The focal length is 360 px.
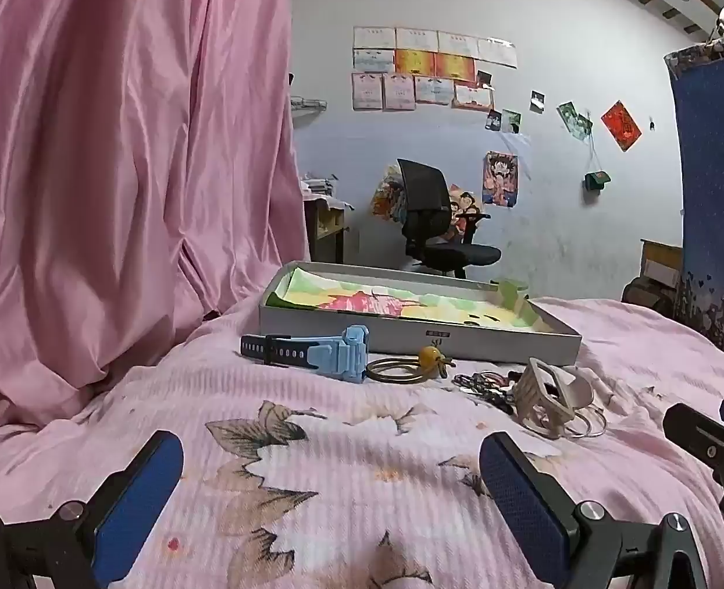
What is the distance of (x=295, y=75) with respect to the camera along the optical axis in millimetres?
2100

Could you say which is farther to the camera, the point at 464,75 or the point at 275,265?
the point at 464,75

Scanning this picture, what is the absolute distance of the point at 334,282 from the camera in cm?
54.4

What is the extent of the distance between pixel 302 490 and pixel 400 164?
6.482 feet

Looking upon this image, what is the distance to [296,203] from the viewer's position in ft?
3.685

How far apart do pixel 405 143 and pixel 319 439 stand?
7.555 ft

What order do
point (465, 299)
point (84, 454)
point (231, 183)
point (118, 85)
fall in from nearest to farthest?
point (84, 454) → point (118, 85) → point (465, 299) → point (231, 183)

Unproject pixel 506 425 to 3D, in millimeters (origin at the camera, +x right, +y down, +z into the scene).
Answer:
(90, 77, 197)

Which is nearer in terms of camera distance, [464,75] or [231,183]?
[231,183]

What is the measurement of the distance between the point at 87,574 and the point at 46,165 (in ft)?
1.904

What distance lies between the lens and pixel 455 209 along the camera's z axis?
2255 millimetres

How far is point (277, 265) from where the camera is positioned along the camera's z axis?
3.679 ft

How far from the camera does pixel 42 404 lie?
0.293 meters

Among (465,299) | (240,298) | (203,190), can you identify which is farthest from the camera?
(203,190)

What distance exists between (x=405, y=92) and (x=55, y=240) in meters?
2.266

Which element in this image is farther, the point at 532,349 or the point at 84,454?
the point at 532,349

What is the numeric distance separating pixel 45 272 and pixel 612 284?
9.970ft

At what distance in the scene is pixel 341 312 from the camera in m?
0.313

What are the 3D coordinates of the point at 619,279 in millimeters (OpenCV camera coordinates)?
(1991, -177, 2249)

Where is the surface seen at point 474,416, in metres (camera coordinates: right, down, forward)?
(0.069, 0.071, 0.199)

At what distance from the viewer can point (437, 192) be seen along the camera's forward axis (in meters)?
2.093

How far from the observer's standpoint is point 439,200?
6.817 ft

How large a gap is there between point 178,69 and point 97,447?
70.8 cm
